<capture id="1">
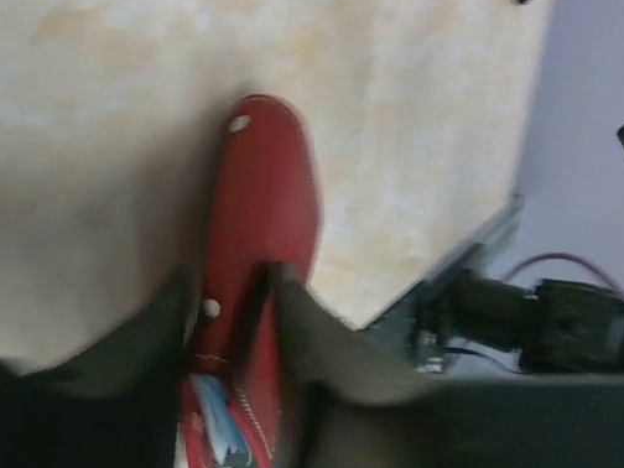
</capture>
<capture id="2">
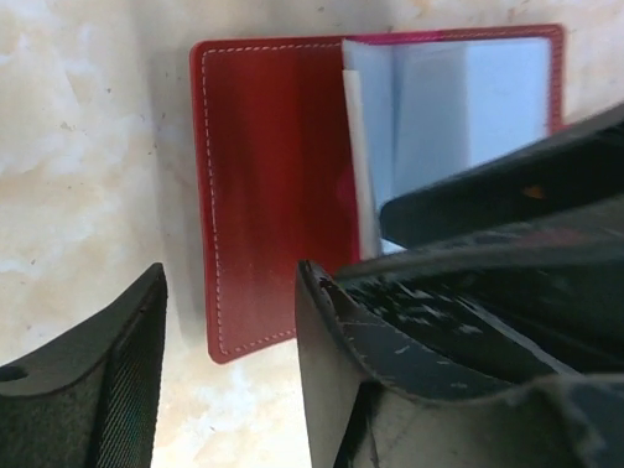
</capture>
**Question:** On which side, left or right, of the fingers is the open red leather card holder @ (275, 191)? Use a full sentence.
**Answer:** From the hand's current position, the open red leather card holder @ (275, 191) is to the right.

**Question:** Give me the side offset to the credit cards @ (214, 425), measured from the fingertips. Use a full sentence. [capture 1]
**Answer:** The side offset from the fingertips to the credit cards @ (214, 425) works out to 0.5 centimetres left.

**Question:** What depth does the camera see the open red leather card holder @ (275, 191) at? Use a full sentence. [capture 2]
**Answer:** The open red leather card holder @ (275, 191) has a depth from the camera of 18.6 centimetres.

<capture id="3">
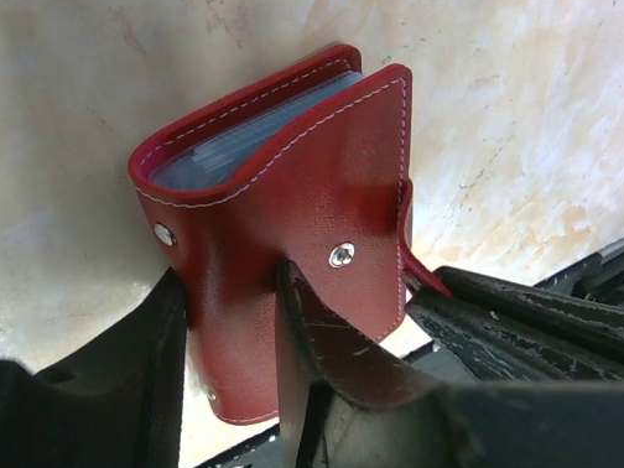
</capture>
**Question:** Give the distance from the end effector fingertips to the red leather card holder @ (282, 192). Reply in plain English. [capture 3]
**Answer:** Distance from the fingertips to the red leather card holder @ (282, 192): 3.5 centimetres.

